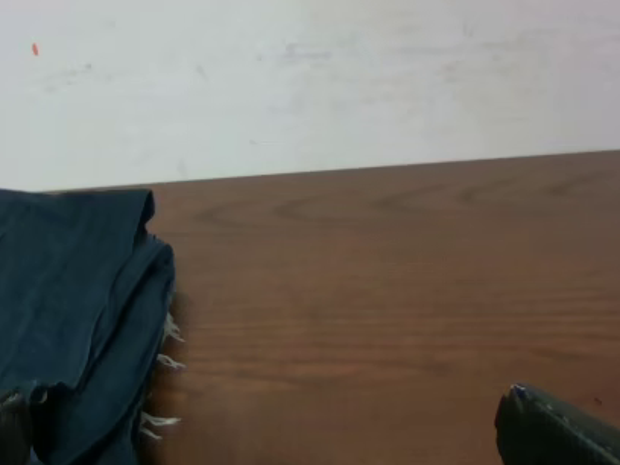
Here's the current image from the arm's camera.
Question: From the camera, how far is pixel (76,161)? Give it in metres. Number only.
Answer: 0.570

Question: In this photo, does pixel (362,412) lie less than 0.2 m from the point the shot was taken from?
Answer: no

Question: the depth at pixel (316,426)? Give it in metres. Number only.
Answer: 0.297

